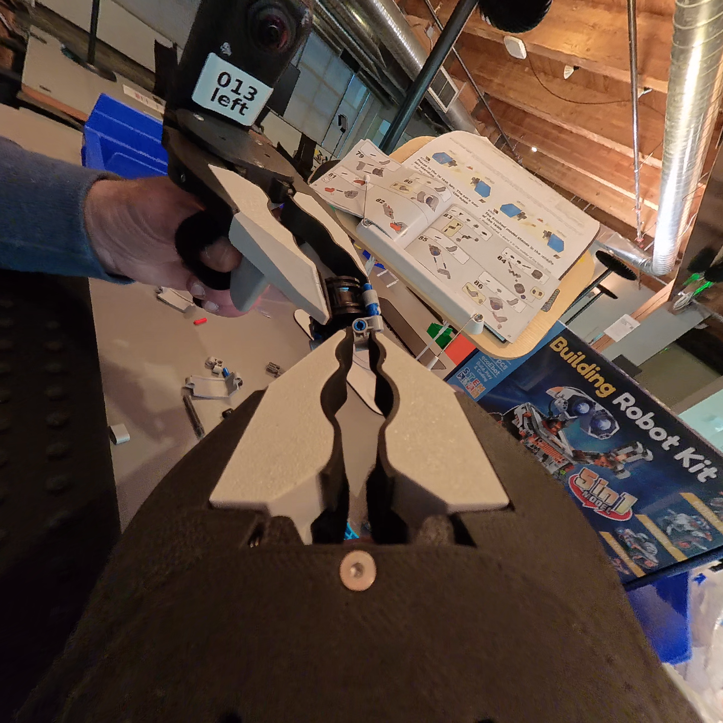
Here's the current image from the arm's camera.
Q1. Calculate the distance from the blue plastic bin at 121,137 to the desk at 148,352. Tell me briefly.
A1. Around 39.4 cm.

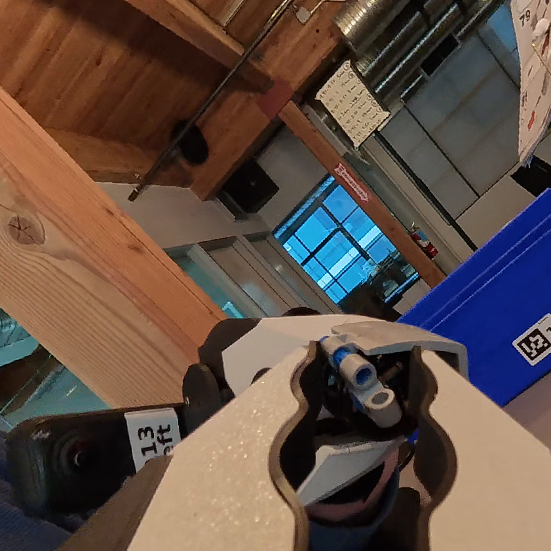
Q2. Calculate the distance from point 270,47 to the small grey connector at 371,387. Tell me briefly.
A2. Around 563.8 cm.

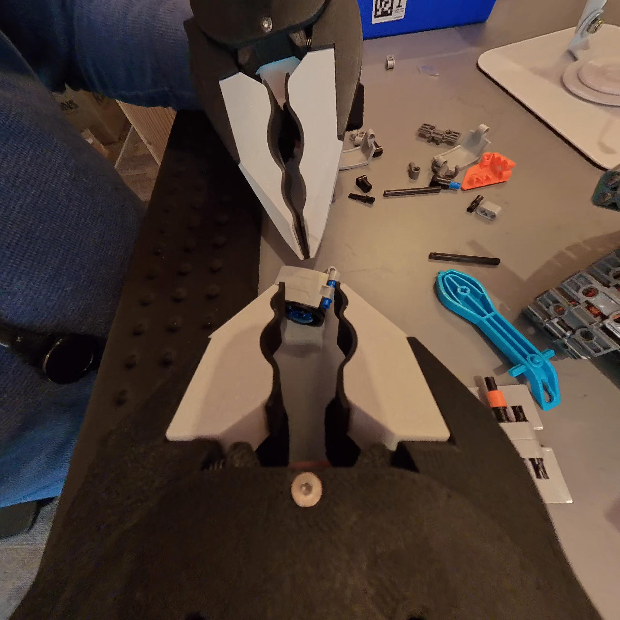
Q3. Calculate the distance from the small grey block at 303,285 to point 552,391. Tell me briefly.
A3. Around 15.1 cm.

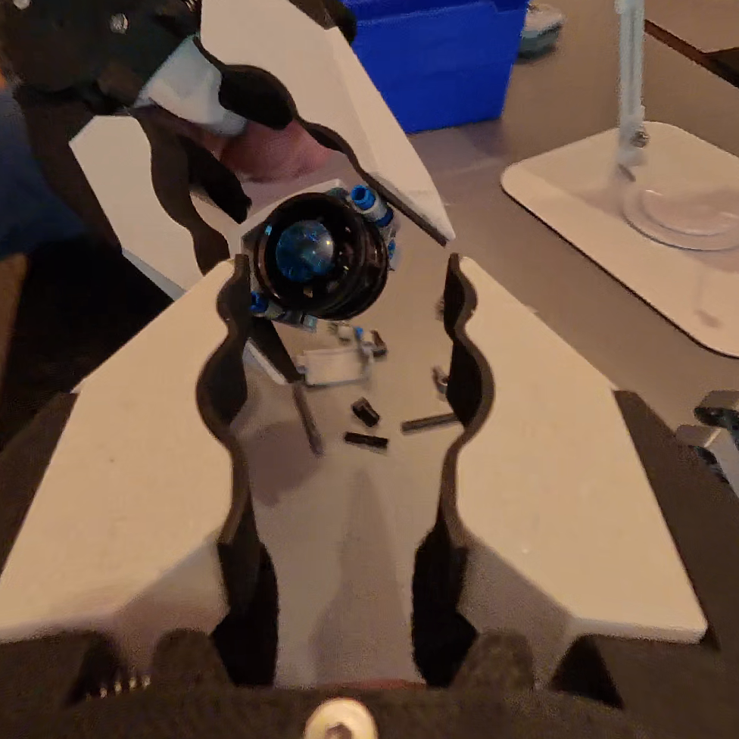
Q4. Calculate the distance from point 160,41 to the white stand at 723,245. Tell me briefly.
A4. Around 35.6 cm.

